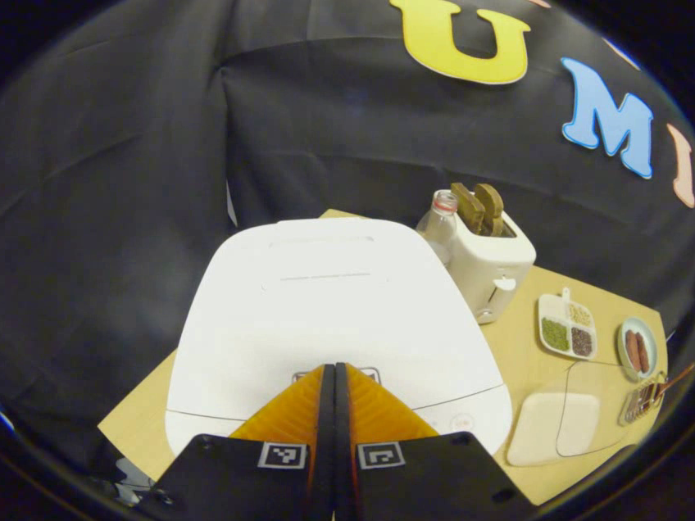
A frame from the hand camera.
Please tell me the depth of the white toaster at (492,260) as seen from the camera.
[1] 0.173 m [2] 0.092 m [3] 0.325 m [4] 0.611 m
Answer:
[3]
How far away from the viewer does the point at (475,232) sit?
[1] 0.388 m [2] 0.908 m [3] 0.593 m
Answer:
[1]
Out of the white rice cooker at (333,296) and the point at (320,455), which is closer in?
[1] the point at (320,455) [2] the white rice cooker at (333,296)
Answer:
[1]
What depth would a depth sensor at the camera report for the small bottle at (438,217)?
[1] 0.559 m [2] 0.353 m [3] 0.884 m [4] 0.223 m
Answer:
[2]
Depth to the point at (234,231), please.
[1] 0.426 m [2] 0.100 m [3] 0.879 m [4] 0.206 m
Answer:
[3]
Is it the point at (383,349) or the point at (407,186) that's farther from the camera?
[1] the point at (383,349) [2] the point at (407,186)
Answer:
[2]
